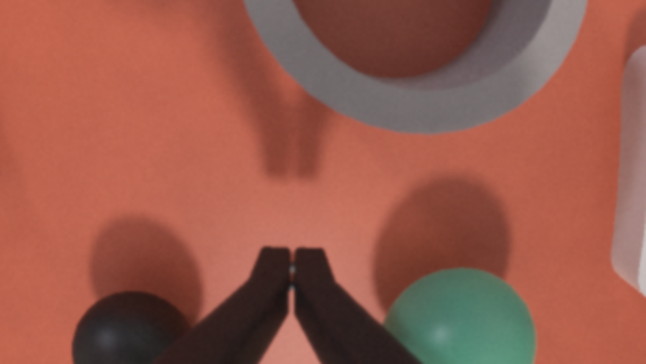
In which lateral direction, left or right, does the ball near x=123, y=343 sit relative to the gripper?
left

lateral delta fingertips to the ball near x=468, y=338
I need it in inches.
right by 2.1 in

